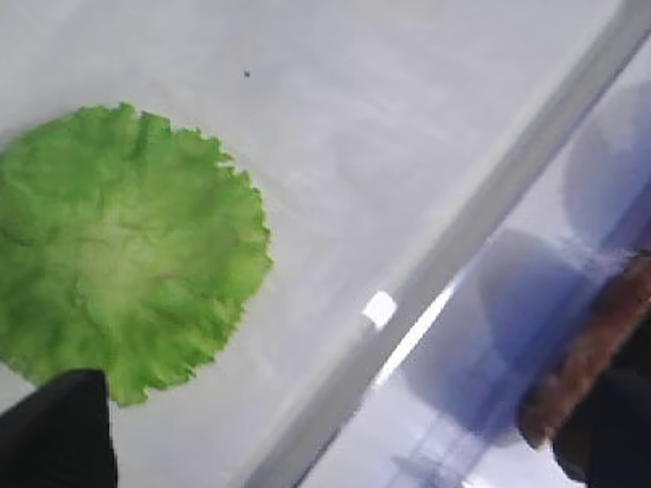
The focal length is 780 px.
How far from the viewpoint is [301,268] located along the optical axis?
33.3 centimetres

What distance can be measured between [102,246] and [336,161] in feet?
0.338

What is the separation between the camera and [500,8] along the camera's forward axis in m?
0.355

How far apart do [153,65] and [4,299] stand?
0.112 metres

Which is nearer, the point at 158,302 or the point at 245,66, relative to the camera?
the point at 158,302

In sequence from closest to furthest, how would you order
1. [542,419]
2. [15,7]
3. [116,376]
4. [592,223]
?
[542,419]
[116,376]
[15,7]
[592,223]

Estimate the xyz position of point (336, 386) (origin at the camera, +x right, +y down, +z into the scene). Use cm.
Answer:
(0.5, 6.0, 33.2)

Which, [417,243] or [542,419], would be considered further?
[417,243]

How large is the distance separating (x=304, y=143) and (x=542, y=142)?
108 millimetres

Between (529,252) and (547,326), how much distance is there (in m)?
0.034

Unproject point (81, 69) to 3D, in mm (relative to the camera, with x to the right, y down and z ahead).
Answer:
(-101, -72, 331)

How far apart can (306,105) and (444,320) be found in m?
0.112

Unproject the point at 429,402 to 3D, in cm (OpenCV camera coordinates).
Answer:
(4.5, 6.9, 33.8)

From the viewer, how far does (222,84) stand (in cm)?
33.7

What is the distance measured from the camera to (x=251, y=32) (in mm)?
340

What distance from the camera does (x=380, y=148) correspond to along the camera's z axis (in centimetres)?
34.2

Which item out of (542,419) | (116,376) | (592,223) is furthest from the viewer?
(592,223)

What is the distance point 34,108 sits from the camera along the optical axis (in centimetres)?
32.7

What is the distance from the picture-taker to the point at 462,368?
341 mm

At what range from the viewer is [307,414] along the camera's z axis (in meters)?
0.329

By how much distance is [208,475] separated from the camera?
1.059 feet

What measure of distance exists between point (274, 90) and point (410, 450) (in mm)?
166
